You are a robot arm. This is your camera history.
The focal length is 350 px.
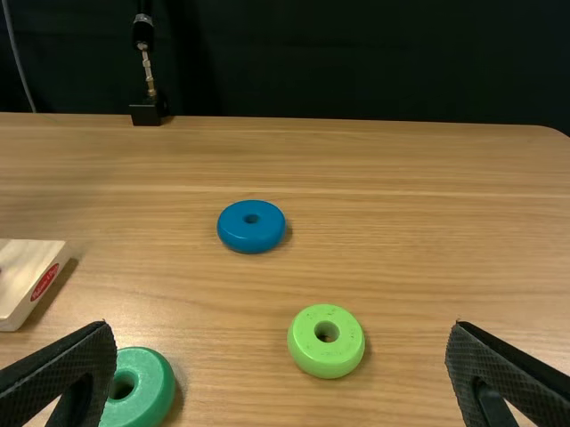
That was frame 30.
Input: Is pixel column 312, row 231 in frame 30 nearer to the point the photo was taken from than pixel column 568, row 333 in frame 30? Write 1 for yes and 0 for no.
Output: 0
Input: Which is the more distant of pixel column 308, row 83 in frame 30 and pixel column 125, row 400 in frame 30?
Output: pixel column 308, row 83 in frame 30
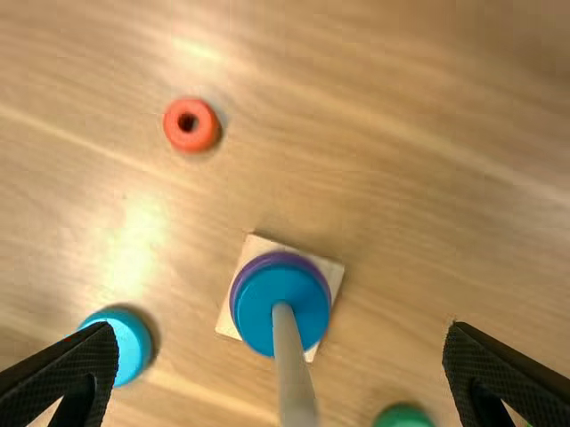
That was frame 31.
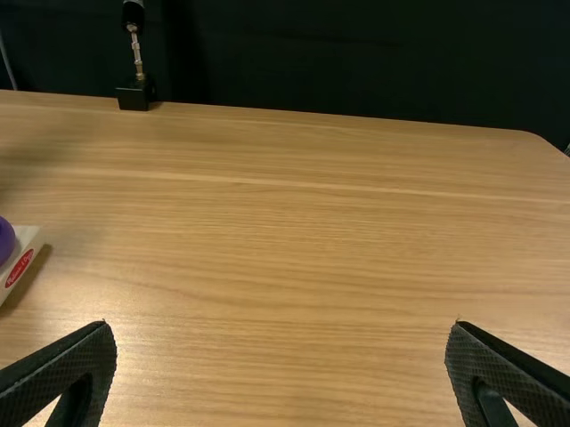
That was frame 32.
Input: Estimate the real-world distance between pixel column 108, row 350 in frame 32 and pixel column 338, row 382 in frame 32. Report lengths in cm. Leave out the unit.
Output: 17.9
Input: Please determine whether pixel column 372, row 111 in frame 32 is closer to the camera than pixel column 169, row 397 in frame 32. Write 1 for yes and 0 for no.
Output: 0
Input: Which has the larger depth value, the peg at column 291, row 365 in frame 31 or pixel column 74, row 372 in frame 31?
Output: peg at column 291, row 365 in frame 31
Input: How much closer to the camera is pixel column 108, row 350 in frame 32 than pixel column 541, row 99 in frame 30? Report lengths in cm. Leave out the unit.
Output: 60.6
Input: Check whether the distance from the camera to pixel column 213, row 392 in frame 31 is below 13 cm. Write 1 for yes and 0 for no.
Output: 0
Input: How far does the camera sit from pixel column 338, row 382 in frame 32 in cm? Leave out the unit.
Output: 23.0
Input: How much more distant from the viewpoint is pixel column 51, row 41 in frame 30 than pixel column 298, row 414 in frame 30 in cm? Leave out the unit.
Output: 45.0
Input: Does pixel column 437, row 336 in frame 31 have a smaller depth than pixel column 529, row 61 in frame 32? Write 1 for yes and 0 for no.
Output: 1
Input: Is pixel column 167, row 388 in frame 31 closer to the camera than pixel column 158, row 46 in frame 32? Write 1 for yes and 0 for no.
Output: 1
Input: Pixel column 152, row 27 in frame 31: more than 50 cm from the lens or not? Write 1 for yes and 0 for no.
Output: 0
